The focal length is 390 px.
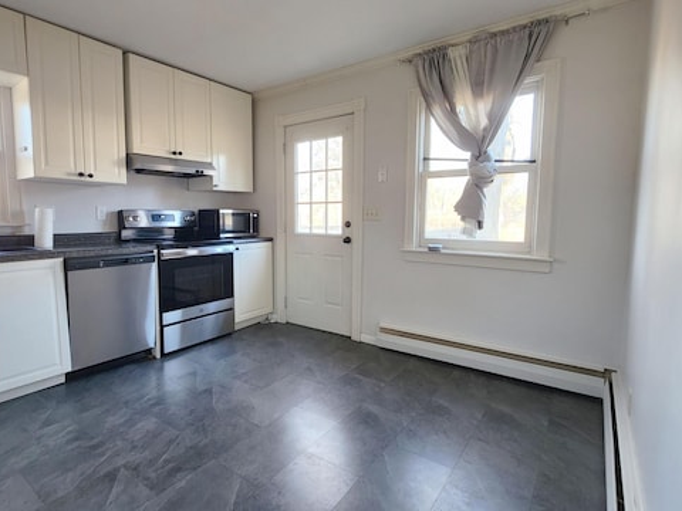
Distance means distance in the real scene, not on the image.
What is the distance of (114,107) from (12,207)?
1.03 meters

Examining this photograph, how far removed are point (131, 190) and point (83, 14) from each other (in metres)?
1.37

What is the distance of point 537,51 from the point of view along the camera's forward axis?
101 inches

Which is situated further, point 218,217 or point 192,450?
point 218,217

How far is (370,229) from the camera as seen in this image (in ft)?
11.1

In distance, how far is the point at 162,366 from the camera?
2.80m

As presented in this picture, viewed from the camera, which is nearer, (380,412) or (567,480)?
(567,480)

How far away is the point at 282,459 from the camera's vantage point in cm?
181

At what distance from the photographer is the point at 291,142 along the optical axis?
3795 mm

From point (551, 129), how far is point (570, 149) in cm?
17

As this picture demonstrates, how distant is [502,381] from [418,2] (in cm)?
250

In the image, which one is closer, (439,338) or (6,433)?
(6,433)

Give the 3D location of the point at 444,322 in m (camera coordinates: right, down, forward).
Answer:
(0.78, 0.52, 3.08)

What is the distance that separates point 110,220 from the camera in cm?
311

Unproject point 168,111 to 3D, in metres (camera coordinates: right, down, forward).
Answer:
(-1.47, -1.22, 3.13)

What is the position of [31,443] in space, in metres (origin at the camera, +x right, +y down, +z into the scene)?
(-1.56, 0.95, 1.80)

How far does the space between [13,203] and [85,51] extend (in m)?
1.20

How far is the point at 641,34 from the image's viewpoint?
2.33 m

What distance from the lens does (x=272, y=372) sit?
2.76 meters

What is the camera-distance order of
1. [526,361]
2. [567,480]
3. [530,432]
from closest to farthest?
1. [567,480]
2. [530,432]
3. [526,361]

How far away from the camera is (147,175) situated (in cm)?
336

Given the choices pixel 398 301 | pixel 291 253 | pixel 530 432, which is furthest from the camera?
pixel 291 253

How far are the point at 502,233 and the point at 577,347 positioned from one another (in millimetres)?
860
